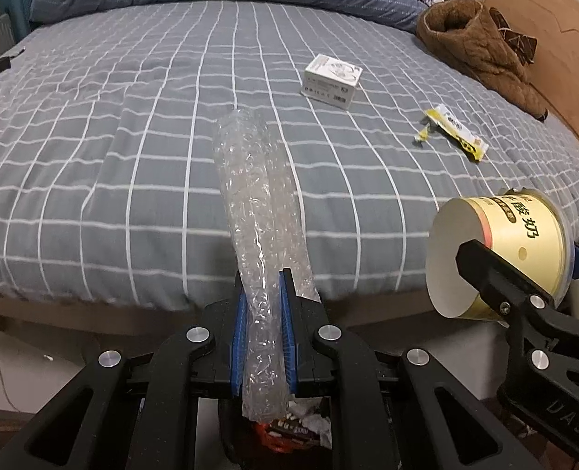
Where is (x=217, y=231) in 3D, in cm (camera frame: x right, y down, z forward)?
(-5.7, -0.3, 22.0)

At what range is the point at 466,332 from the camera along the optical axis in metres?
0.741

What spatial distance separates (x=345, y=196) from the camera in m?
0.252

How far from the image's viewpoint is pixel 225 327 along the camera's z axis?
8.2 centimetres

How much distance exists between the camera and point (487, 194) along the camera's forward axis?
1.022 feet

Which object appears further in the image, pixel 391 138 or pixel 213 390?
pixel 391 138

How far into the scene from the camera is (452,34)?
56.7 cm

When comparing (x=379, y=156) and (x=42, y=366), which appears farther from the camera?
(x=42, y=366)

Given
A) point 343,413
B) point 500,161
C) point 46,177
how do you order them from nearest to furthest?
point 343,413 → point 46,177 → point 500,161

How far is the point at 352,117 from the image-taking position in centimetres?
33.8

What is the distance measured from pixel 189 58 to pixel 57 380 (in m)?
0.811

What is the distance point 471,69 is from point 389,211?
728 millimetres

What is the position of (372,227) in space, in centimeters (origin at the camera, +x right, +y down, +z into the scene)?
(7.4, -0.6, 24.6)

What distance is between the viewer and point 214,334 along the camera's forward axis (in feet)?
0.260

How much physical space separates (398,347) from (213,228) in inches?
26.74

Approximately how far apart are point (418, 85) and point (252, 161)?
1.631ft

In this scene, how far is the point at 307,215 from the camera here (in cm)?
23.9

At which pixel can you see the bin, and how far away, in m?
(288, 451), 0.465 m
